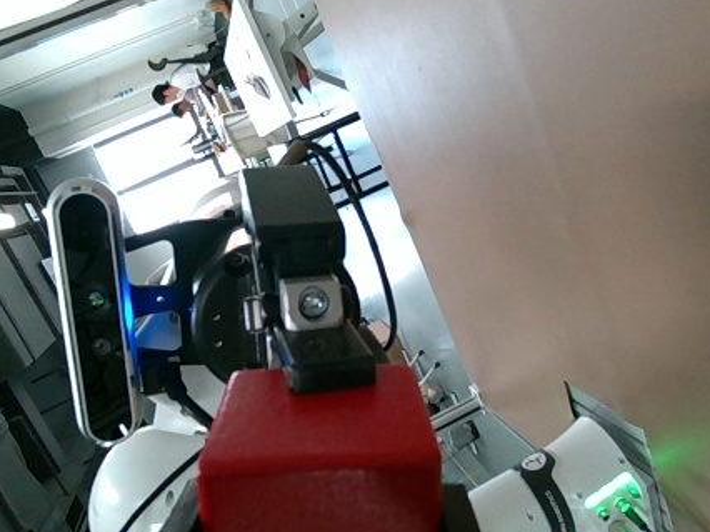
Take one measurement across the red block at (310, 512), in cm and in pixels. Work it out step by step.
Real span: about 4.9 cm
Edges: (201, 516), (441, 508)
Span in pixels = sqrt((441 - 201)^2 + (516 - 508)^2) = 240 px
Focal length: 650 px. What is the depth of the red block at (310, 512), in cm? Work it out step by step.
Depth = focal length * real span / span in pixels = 650 * 4.9 / 240 = 13.3 cm
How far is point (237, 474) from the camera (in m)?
0.129
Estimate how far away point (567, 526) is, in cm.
89.3
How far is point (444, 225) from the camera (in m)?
1.243
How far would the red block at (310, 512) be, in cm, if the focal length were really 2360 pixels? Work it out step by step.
Depth = focal length * real span / span in pixels = 2360 * 4.9 / 240 = 48.2 cm
